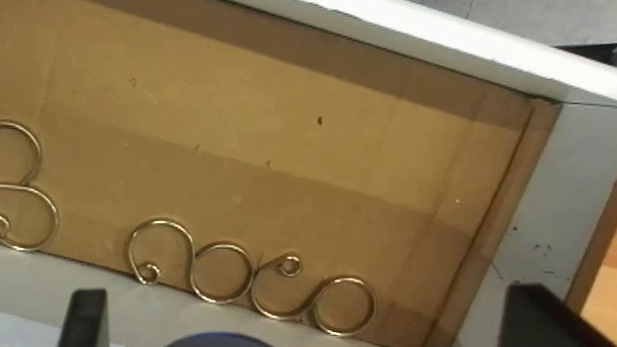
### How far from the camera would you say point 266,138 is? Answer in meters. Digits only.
0.384

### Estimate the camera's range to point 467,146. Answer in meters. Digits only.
0.400

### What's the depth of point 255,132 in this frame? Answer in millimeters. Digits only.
383

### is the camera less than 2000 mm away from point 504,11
yes

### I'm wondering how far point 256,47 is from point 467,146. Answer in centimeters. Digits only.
12.2

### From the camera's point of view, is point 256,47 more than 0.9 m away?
no

